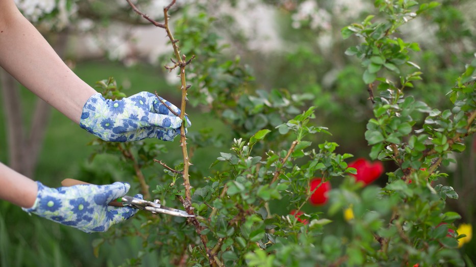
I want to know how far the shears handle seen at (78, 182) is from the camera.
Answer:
0.970 m or so.
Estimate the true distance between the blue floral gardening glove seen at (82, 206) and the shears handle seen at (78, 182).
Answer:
roughly 0.061 m
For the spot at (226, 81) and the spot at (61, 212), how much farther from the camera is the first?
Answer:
About 0.437 m.
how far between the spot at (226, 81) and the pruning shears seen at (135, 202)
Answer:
The distance is about 0.455 m.
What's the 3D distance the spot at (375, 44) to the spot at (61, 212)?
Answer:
About 0.514 m, straight-line.
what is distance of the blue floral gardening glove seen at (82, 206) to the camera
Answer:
Maybe 0.920 m.
